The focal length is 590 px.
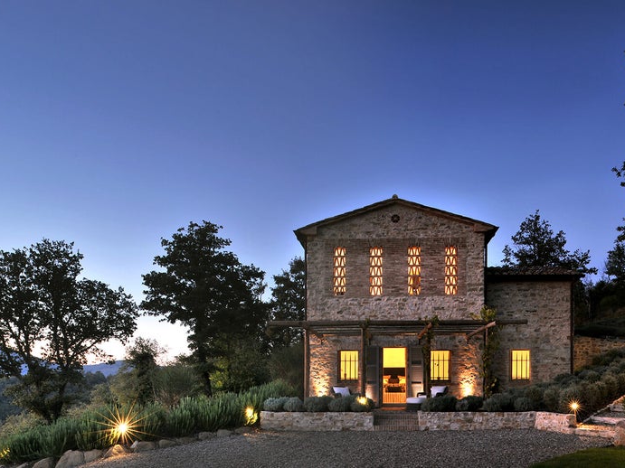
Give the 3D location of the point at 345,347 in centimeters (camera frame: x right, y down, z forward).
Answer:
(103, 367, 1916)

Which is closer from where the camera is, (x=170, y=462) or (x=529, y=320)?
(x=170, y=462)

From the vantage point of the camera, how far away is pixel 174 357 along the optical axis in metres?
27.1

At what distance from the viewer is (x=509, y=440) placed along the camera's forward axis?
12296mm

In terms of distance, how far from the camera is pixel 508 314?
1947 centimetres

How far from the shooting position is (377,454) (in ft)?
36.4

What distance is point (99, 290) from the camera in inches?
980

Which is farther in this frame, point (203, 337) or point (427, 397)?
point (203, 337)

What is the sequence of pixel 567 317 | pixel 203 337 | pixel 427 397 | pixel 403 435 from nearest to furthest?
pixel 403 435 → pixel 427 397 → pixel 567 317 → pixel 203 337

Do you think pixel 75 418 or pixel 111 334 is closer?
pixel 75 418

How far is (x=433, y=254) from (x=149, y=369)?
1342 cm

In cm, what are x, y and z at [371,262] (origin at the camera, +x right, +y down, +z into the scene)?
(189, 93, 1934)

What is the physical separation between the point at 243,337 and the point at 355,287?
1088 centimetres

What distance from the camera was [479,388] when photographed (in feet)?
61.7

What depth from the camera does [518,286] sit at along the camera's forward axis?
19576 mm

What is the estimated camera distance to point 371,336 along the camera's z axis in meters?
19.2

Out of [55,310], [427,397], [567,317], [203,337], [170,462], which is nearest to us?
[170,462]

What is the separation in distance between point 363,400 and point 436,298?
5054mm

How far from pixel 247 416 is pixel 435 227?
8.55 meters

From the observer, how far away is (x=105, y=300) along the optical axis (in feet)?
81.9

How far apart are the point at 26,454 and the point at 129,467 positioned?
3733mm

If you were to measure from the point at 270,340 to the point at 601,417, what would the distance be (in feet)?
63.7

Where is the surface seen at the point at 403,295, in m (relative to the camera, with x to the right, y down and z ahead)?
(2.90, 1.98, 19.09)
